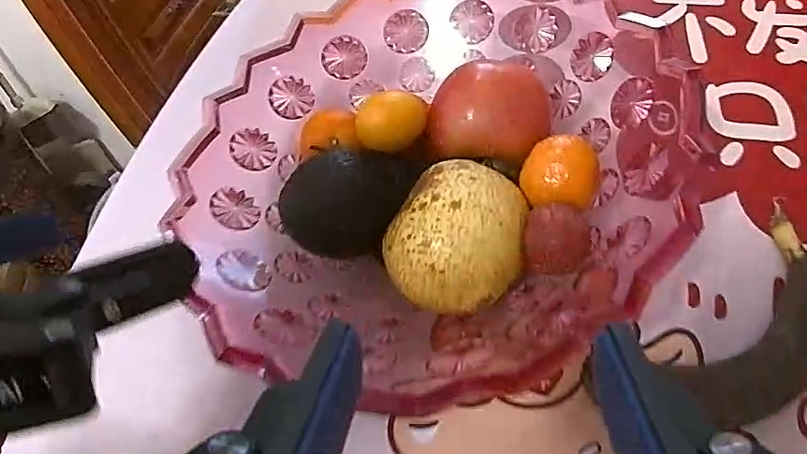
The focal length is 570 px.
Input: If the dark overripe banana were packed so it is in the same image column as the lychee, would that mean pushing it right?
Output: no
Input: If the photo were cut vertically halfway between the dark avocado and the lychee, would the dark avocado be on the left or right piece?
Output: left
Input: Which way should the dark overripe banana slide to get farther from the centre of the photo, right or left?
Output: right
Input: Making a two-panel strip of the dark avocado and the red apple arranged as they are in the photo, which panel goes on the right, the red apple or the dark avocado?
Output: the red apple
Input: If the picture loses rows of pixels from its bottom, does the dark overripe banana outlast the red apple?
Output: no
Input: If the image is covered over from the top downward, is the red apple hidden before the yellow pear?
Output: yes
